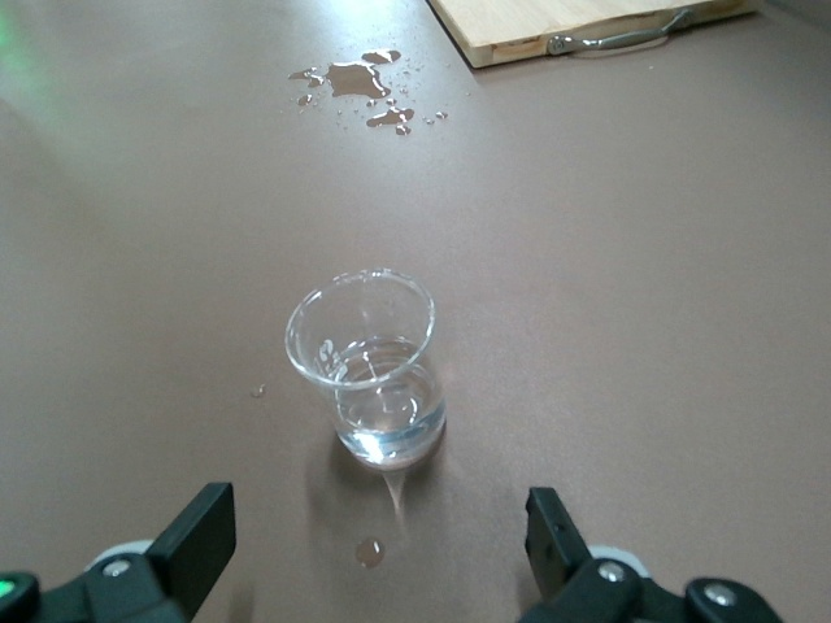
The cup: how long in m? 0.082
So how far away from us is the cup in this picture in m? 0.216
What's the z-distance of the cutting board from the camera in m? 0.398
